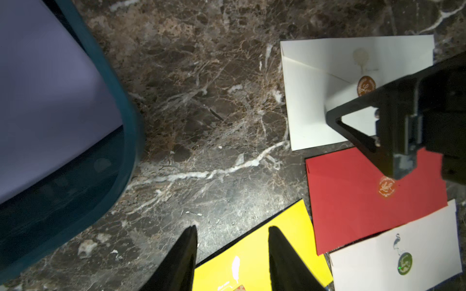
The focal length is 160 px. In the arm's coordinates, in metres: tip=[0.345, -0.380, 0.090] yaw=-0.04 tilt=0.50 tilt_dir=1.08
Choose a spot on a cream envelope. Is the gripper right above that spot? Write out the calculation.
Cream envelope: pixel (326, 66)
Going straight down, the gripper lands at: (212, 193)
Offset right in the image ≈ 0.130 m
Offset up in the image ≈ 0.128 m
Image right, in the arm's axes = (cos(yaw), sin(yaw)) = (cos(-0.04), sin(-0.04)) = (0.999, -0.040)
Image up, in the arm's axes = (-sin(yaw), cos(yaw)) = (0.040, 0.999)
Move = offset right × image right + offset up × image up = 0.130 × (0.999, -0.040) + 0.128 × (0.040, 0.999) = (0.135, 0.123) m
New position = tip + move = (0.345, -0.380) + (0.135, 0.123) = (0.480, -0.257) m
Distance to move = √(0.135² + 0.123²) = 0.183 m
Lined up (within 0.02 m)? 0.183 ≥ 0.02, so no
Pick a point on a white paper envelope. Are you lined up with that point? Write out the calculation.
White paper envelope: pixel (408, 259)
Going straight down, the gripper lands at: (212, 193)
Offset right in the image ≈ 0.275 m
Offset up in the image ≈ -0.108 m
Image right, in the arm's axes = (cos(yaw), sin(yaw)) = (cos(-0.04), sin(-0.04)) = (0.999, -0.040)
Image up, in the arm's axes = (-sin(yaw), cos(yaw)) = (0.040, 0.999)
Move = offset right × image right + offset up × image up = 0.275 × (0.999, -0.040) + (-0.108) × (0.040, 0.999) = (0.270, -0.119) m
New position = tip + move = (0.345, -0.380) + (0.270, -0.119) = (0.615, -0.499) m
Distance to move = √(0.270² + (-0.119)²) = 0.295 m
Lined up (within 0.02 m)? 0.295 ≥ 0.02, so no
